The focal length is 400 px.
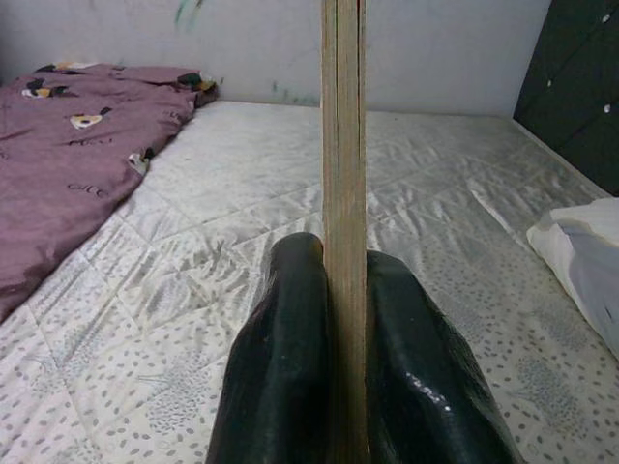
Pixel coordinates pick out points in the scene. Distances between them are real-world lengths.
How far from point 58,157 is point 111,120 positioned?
0.211 m

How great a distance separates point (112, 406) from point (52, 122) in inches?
35.27

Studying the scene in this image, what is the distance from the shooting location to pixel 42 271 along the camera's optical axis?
585 mm

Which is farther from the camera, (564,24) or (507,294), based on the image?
(564,24)

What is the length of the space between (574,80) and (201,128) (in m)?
1.021

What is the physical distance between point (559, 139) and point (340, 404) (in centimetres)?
124.9

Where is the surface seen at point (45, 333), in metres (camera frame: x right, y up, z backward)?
(-0.342, -0.131, -0.508)

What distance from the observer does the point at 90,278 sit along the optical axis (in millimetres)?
596

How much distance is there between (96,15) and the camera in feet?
4.100

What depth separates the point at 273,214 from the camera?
0.771m

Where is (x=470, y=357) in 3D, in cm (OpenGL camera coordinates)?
(2.6, -2.1, -6.5)

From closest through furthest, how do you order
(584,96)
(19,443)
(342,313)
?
1. (342,313)
2. (19,443)
3. (584,96)

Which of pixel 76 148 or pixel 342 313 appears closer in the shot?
pixel 342 313

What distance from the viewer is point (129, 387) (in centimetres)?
45.1

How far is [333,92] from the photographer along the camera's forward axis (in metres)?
0.083

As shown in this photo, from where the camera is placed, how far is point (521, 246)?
73.1 cm

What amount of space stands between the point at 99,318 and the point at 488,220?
2.348 ft

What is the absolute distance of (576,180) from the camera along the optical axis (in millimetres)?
970

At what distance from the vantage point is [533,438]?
1.395 ft

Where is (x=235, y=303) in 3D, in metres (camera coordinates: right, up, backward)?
(-0.109, -0.102, -0.568)

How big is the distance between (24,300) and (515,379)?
2.172 ft

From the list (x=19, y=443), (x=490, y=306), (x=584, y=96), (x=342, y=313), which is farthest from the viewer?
(x=584, y=96)

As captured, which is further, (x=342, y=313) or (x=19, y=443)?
(x=19, y=443)
